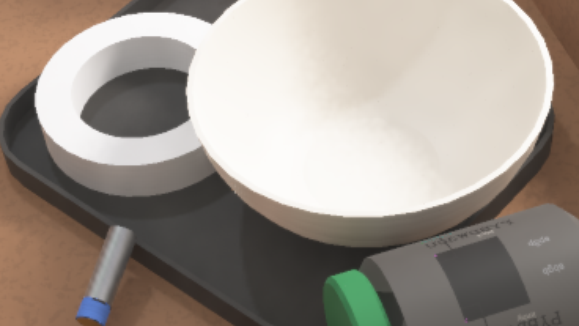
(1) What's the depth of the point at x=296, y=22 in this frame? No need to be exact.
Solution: 751 mm.
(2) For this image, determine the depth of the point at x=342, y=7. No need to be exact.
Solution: 754 mm.
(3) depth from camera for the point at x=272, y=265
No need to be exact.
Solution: 700 mm.
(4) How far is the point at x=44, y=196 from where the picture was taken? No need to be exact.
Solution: 739 mm.
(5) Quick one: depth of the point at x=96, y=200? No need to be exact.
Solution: 736 mm.
